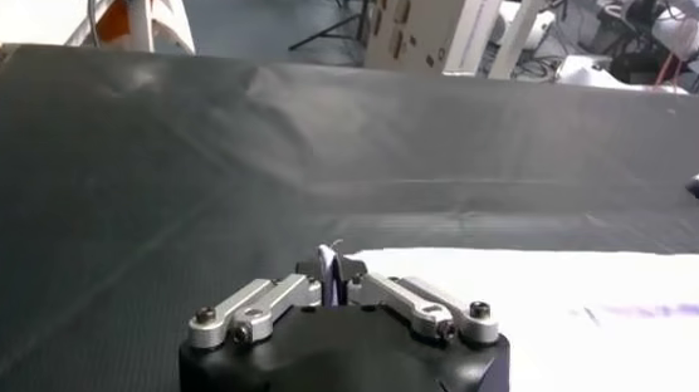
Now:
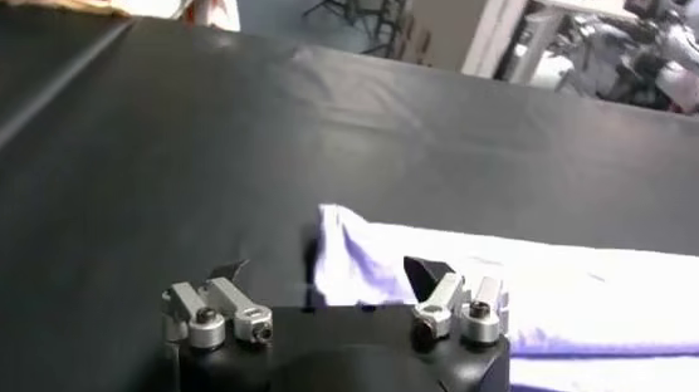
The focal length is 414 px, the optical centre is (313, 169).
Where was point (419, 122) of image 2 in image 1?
[450, 183]
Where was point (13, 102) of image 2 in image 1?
out of view
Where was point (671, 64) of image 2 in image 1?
[673, 12]
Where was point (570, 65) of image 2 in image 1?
[552, 18]
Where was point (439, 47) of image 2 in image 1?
[421, 17]
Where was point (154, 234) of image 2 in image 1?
out of view
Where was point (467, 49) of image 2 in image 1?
[456, 21]
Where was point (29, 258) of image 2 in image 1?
out of view
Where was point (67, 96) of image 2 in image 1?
out of view
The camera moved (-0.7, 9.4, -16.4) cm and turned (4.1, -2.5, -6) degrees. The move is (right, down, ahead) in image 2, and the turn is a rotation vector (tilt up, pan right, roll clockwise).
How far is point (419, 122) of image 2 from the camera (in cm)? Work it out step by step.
Match in image 1: (450, 183)
Lens distortion: small
Corrected for the turn = (450, 183) rotated by (-4.1, 2.5, 6) degrees = (467, 229)
Shift in y = 229 - 122 = 107 px
Pixels from centre = 229 - 169 = 60 px
Depth = (focal length · move down - pixels from centre · move ahead) / shift = (414 · 9.4 - 60 · (-16.4)) / 107 = (3891.6 - (-984)) / 107 = 4875.6 / 107 = 45.6 cm
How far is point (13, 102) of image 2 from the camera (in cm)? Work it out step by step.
Match in image 1: out of view, so can't triangulate
Depth ≈ 34.9 cm
